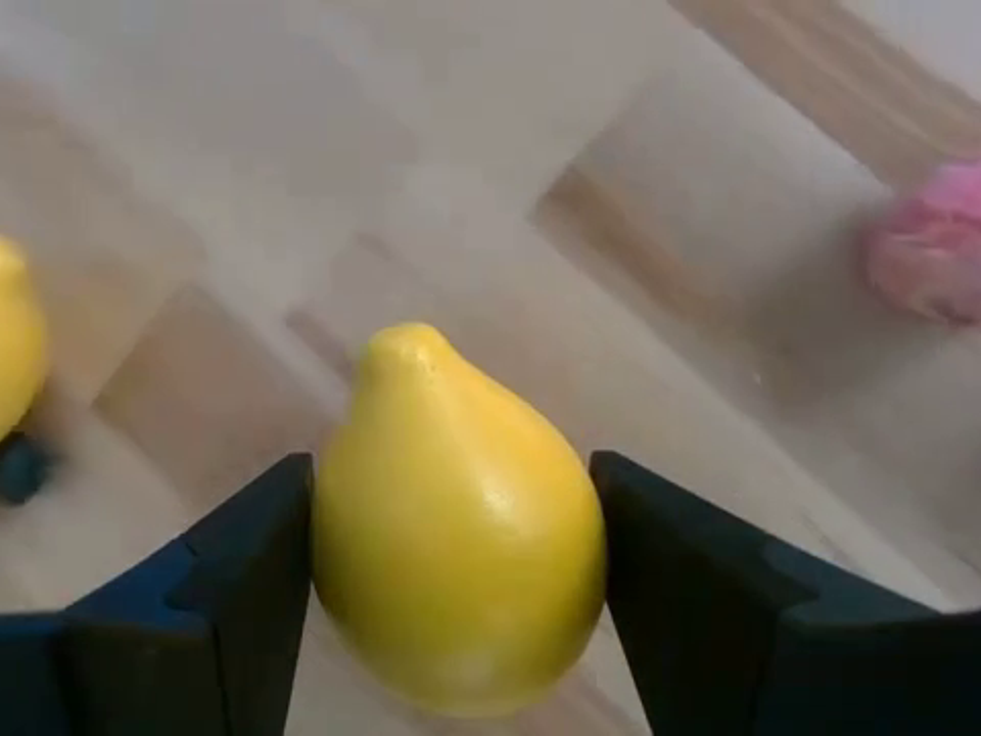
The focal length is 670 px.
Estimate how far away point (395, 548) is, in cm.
8.4
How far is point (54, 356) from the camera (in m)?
0.149
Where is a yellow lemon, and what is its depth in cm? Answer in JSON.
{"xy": [458, 548], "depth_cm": 8.2}
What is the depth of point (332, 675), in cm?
14.3
